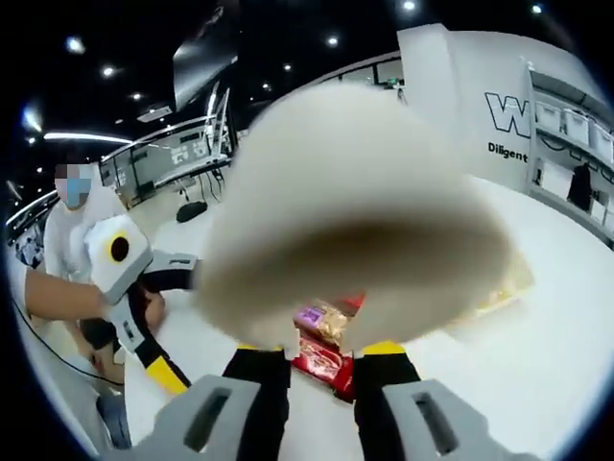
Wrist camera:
<question>Camera-to-pixel (x=175, y=318) range? [centimeters]</question>
<answer>About 18.3 cm.</answer>
<question>I'm wondering how far pixel (x=451, y=93) is from pixel (x=432, y=107). [centimeters]</question>
<answer>About 32.4 cm.</answer>
<question>From where this photo was taken, how far away is pixel (x=398, y=368)? [centimeters]</question>
<answer>About 6.4 cm.</answer>
<question>For this image, determine the depth of pixel (x=176, y=293). [centimeters]</question>
<answer>About 22.2 cm.</answer>
<question>How far from the camera would you say pixel (x=432, y=107) is? [centimeters]</question>
<answer>About 170.8 cm.</answer>
<question>What is the true 3D distance from pixel (x=196, y=214) to pixel (x=398, y=368)? [centimeters]</question>
<answer>About 56.2 cm.</answer>
<question>Camera-to-pixel (x=196, y=214) range? [centimeters]</question>
<answer>About 47.7 cm.</answer>
<question>Is pixel (x=233, y=403) farther from the camera than pixel (x=451, y=93)?</question>
<answer>No.</answer>
